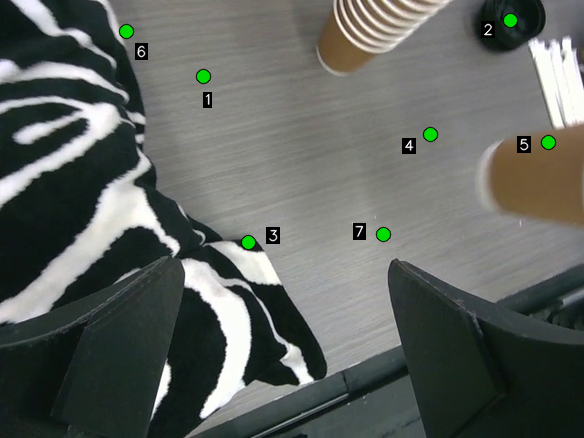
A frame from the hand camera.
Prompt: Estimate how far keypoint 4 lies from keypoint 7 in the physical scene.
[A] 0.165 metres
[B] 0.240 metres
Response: [A]

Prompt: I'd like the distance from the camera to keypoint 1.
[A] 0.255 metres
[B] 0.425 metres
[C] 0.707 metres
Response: [B]

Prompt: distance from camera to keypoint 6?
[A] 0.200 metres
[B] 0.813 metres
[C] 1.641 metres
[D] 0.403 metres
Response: [D]

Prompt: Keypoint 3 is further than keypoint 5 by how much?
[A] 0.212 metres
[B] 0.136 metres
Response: [B]

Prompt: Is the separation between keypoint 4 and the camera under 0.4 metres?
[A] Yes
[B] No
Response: [B]

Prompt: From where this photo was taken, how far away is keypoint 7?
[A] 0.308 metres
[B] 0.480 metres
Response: [B]

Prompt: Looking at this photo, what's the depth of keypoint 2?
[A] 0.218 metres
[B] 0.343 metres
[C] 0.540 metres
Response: [C]

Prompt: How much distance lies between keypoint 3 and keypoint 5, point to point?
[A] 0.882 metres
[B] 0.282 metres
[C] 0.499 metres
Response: [B]

